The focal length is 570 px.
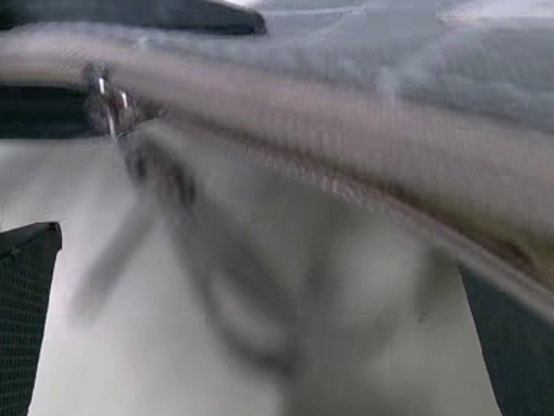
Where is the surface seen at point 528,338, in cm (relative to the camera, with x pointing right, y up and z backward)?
(3.2, -1.7, -7.8)

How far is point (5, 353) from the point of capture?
0.07 metres

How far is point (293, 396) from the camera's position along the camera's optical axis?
121 mm

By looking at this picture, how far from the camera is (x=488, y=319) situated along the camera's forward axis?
0.269ft

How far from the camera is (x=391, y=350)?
0.12 m

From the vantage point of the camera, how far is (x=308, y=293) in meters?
0.13

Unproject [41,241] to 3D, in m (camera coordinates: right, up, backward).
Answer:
(-0.037, -0.005, -0.086)

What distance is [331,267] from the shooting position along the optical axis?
0.441 feet

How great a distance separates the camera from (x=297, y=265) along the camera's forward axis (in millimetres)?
137

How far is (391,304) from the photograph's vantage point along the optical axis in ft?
0.41

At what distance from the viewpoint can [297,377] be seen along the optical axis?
12.3 cm

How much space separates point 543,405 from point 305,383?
0.177 ft

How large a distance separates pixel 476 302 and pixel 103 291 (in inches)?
4.07

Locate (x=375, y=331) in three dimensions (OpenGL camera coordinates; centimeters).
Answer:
(2.0, -2.6, -12.3)

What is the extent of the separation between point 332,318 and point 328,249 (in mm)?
17
